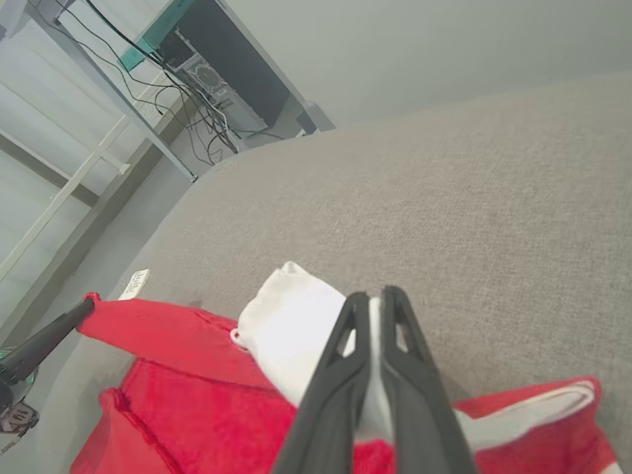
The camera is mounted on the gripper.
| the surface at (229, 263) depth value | 42.7 cm |
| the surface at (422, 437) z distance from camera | 6.3 cm |
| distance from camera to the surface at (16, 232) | 156.1 cm |
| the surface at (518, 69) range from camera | 53.9 cm |
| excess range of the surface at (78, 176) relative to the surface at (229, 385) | 130.0 cm |
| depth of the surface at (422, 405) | 6.7 cm |
